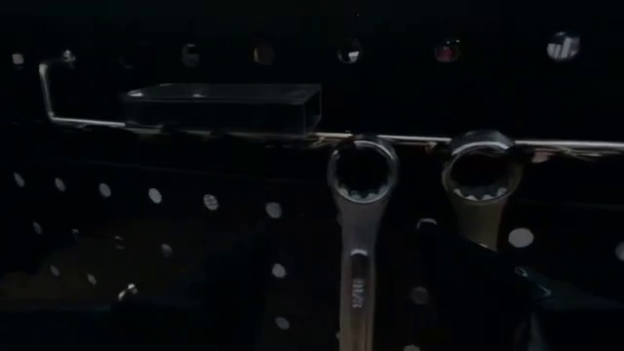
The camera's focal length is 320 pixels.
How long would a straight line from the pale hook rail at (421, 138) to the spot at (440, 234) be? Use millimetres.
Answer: About 30 mm, straight-line.
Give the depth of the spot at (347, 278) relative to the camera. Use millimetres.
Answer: Looks like 108 mm.
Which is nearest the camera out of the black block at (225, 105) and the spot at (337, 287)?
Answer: That's the black block at (225, 105).
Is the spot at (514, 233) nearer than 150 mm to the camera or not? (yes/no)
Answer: yes
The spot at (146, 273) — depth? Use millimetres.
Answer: Roughly 179 mm from the viewpoint.
